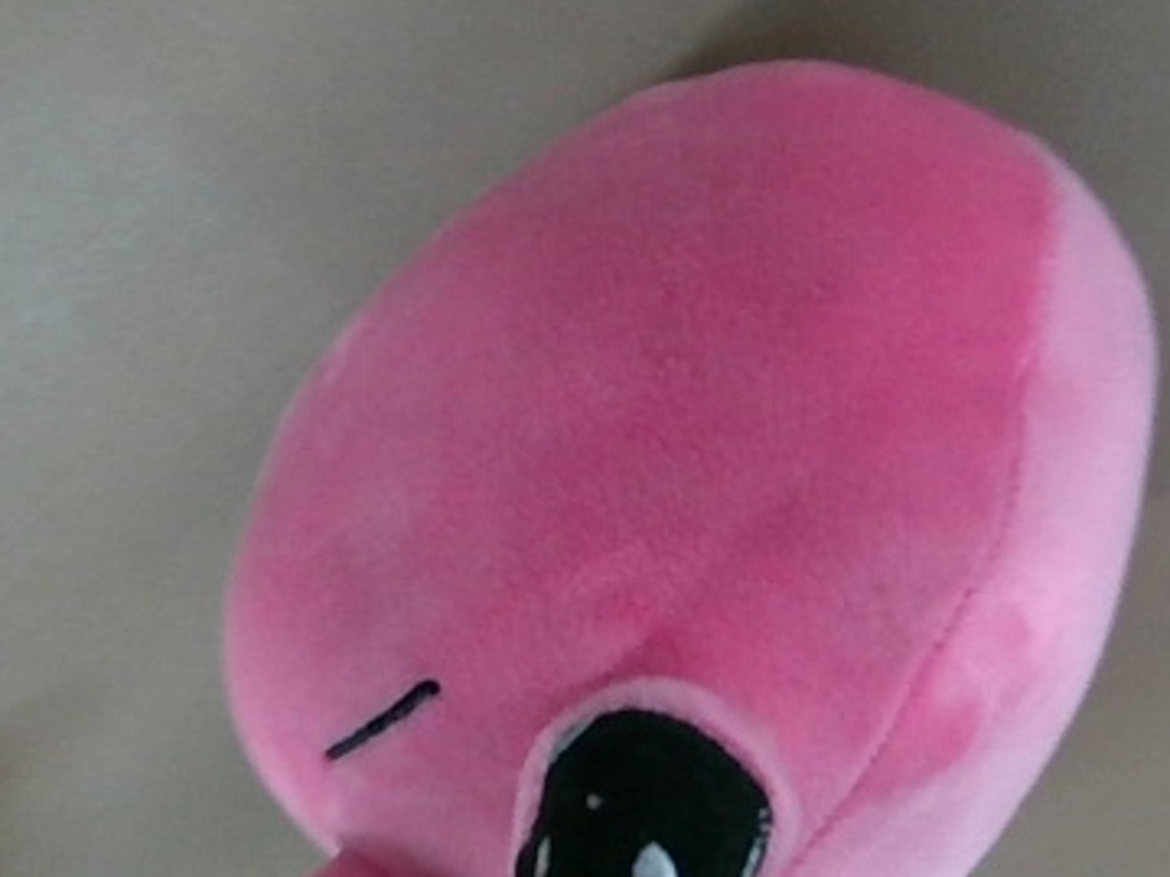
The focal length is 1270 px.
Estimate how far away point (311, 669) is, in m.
0.177
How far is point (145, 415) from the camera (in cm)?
32.9
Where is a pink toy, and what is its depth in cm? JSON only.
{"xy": [672, 594], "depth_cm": 15.2}
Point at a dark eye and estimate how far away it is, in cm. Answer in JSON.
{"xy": [376, 725], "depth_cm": 16.9}
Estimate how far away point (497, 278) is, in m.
0.176
